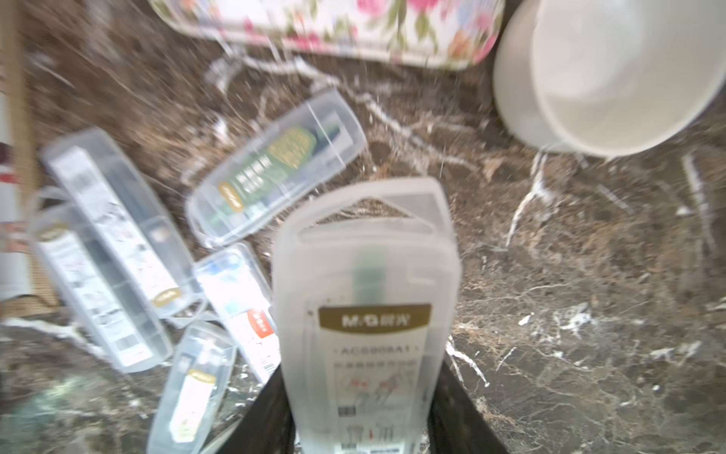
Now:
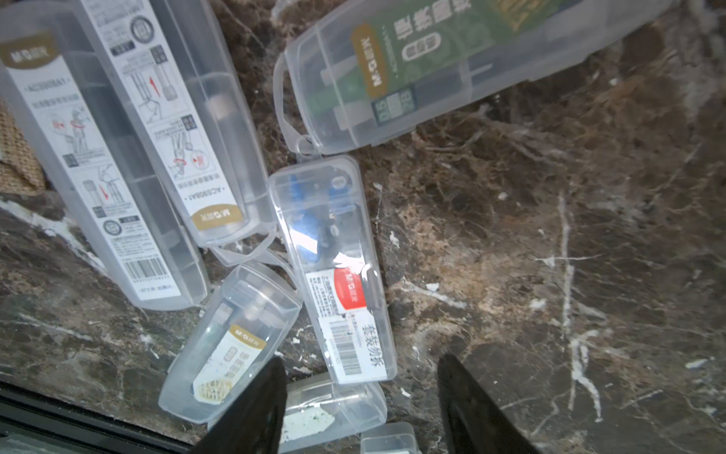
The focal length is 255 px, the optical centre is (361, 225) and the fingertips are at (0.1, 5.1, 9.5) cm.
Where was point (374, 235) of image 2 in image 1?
[272, 284]
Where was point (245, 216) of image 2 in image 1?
[184, 292]
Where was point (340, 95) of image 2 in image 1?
[223, 213]
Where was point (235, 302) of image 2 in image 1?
[191, 353]
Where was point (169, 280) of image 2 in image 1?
[143, 347]
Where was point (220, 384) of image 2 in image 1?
[189, 422]
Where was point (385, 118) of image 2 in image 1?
[253, 217]
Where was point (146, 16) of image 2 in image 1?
[112, 201]
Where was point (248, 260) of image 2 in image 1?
[194, 320]
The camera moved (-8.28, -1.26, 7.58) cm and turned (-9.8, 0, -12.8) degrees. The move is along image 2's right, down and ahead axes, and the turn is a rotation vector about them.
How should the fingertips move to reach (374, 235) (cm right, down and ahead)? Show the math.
Match in image 1: (272, 284)
Lens distortion: small
Without the rotation = (272, 284) rotated by (9.8, 0, 12.8) degrees = (268, 219)
Shift in x = 268 − 374 = -106 px
Pixels from centre = 268 − 361 = -93 px
Depth = (focal length × move right − pixels from centre × move ahead) ÷ shift = (255 × (-8.28) − (-93) × 7.58) ÷ (-106) = (-2111.4 − (-704.94)) ÷ (-106) = -1406.46 ÷ (-106) = 13.3 cm
Right of the camera = (x − centre x) × depth ÷ focal length = (374 − 361) × 13.3 ÷ 255 = 0.7 cm
Down from the camera = (y − centre y) × depth ÷ focal length = (235 − 225) × 13.3 ÷ 255 = 0.5 cm
From the fingertips = (right, down, depth) − fingertips = (0.7, 0.5, 13.3) − (0.1, 5.1, 9.5) = (0.6, -4.6, 3.8) cm
If I closed now, would that point be between the fingertips? no
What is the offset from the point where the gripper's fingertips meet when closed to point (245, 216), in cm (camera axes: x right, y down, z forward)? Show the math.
Match in image 1: (184, 292)
Lens distortion: small
Without the rotation = (184, 292) rotated by (9.8, 0, 12.8) degrees = (181, 208)
Shift in x = 181 − 245 = -64 px
Pixels from centre = 181 − 361 = -180 px
Depth = (focal length × move right − pixels from centre × move ahead) ÷ shift = (255 × (-8.28) − (-180) × 7.58) ÷ (-64) = (-2111.4 − (-1364.4)) ÷ (-64) = -747 ÷ (-64) = 11.7 cm
Right of the camera = (x − centre x) × depth ÷ focal length = (245 − 361) × 11.7 ÷ 255 = -5.3 cm
Down from the camera = (y − centre y) × depth ÷ focal length = (216 − 225) × 11.7 ÷ 255 = -0.4 cm
From the fingertips = (right, down, depth) − fingertips = (-5.3, -0.4, 11.7) − (0.1, 5.1, 9.5) = (-5.4, -5.5, 2.2) cm
If I closed now, would that point be between the fingertips? no
